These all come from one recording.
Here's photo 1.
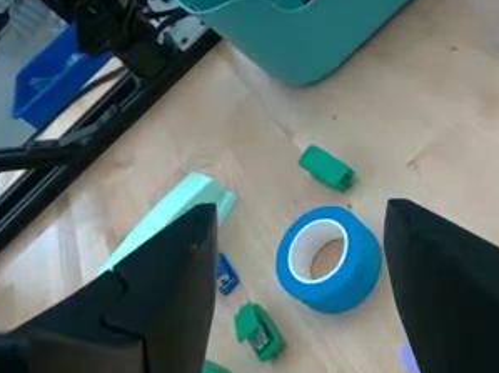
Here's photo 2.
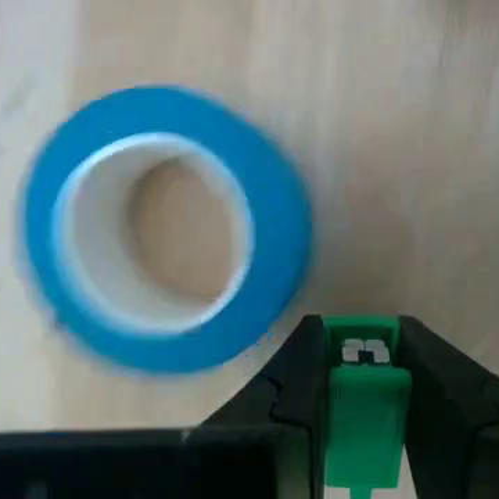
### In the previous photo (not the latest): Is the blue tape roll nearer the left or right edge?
right

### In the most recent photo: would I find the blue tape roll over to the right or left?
left

